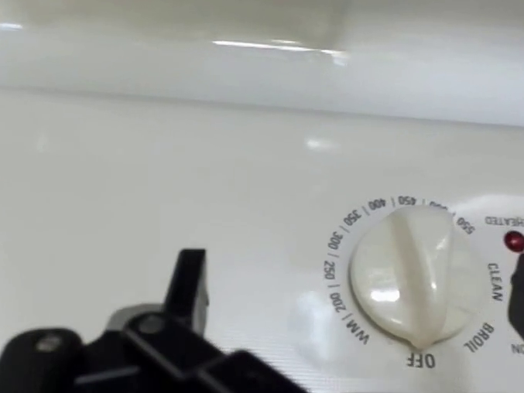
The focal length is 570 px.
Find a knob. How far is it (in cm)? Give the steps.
Position in the image: (417, 269)
Endpoints: (379, 222), (457, 331)
Span in pixels = √((457 - 379)² + (331 - 222)²) = 134 px
Actual span ≈ 5.1 cm
Distance from the camera = focal length · actual span / span in pixels = 570 · 5.1 / 134 = 21.7 cm
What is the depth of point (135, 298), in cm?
21.8
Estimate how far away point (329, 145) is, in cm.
25.6
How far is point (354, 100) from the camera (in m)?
0.38
